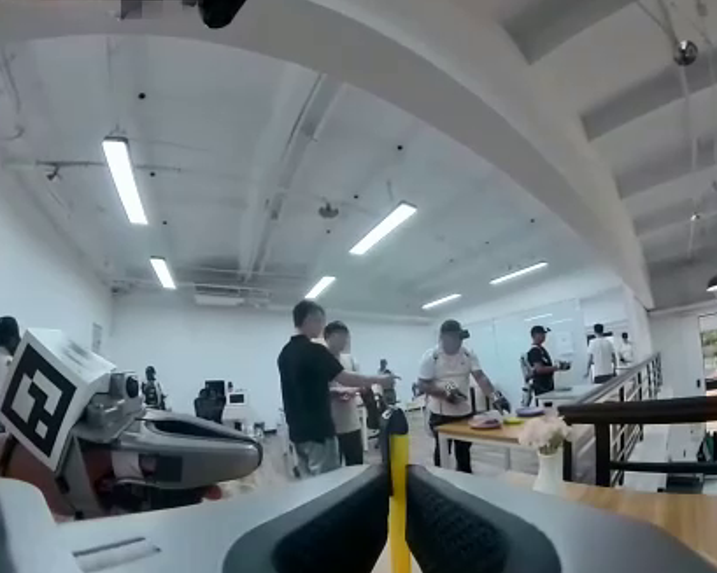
[request] Could you work out the distance between pixel column 617, row 249 and pixel column 574, row 212 in cm? Number only.
[reply] 118
[request] Which sits in front relative to the camera, pixel column 617, row 249 or pixel column 549, row 158?
[reply] pixel column 549, row 158
[request] Find the distance between pixel column 241, row 305 and the camera. (in cm) Number only.
[reply] 553
[request] What's the range from the camera to pixel column 204, row 363 in cm? Number only.
[reply] 487
[request] Pixel column 204, row 363 from pixel column 241, row 305, distance in cm? Number only.
[reply] 140
[request] How far does pixel column 332, row 435 lie from the point of view of this shot in cm? Number only.
[reply] 154
